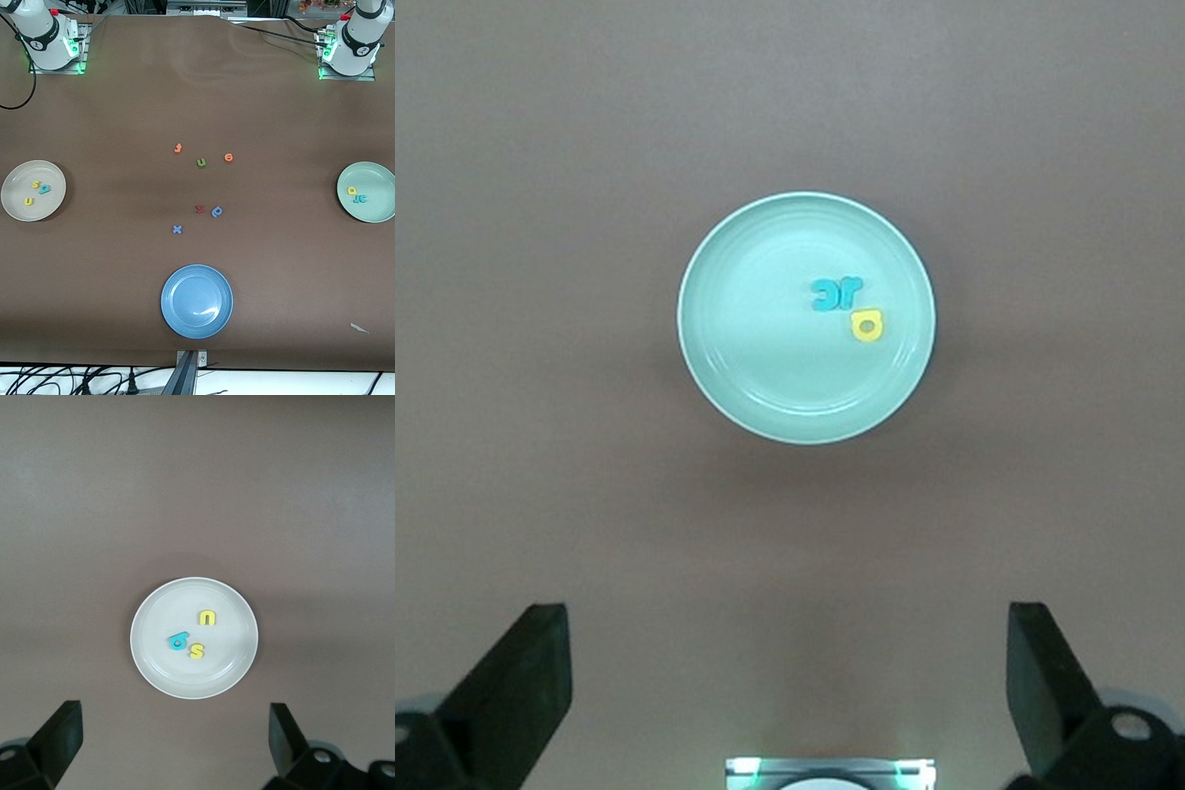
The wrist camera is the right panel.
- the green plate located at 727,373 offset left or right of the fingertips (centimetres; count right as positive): -8
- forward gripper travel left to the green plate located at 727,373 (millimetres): 434
